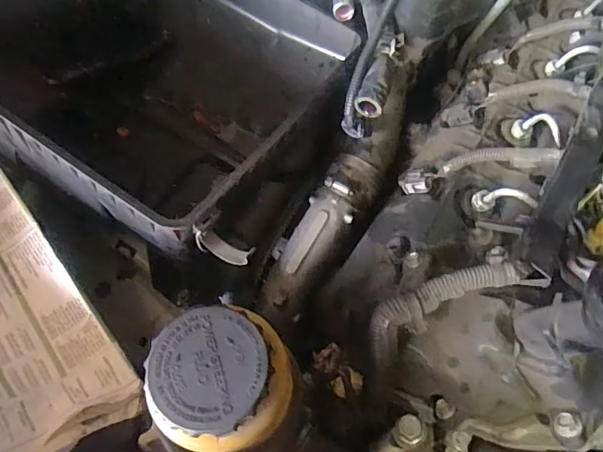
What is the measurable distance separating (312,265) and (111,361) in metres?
0.196

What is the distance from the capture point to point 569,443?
11.74 inches

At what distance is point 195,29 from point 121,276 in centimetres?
31.6

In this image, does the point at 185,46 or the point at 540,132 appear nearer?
the point at 540,132

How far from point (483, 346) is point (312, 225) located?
209mm

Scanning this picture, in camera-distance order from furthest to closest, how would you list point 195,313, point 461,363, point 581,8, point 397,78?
point 581,8 → point 397,78 → point 461,363 → point 195,313

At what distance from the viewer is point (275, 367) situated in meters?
0.264

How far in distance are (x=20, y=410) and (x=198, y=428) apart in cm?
16.7

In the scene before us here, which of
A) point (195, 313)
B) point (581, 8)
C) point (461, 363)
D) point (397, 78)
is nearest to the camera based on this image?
point (195, 313)

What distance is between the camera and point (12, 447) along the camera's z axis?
308 mm

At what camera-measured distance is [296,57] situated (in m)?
0.562

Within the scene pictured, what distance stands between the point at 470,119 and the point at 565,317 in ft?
0.865

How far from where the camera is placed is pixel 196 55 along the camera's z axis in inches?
23.00

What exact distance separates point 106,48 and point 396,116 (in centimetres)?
36.0

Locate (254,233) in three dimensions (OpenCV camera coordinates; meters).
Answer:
(-0.053, 0.009, 0.551)

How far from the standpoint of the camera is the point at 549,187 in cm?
37.6

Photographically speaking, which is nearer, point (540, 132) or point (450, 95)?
point (540, 132)

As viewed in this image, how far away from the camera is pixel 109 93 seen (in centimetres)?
56.0

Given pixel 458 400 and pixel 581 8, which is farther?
pixel 581 8

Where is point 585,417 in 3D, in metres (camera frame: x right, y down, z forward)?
(0.175, 0.118, 0.302)

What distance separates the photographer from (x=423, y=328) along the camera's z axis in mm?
328

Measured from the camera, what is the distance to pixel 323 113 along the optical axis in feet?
1.805

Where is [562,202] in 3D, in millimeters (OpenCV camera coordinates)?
(198, -18, 370)
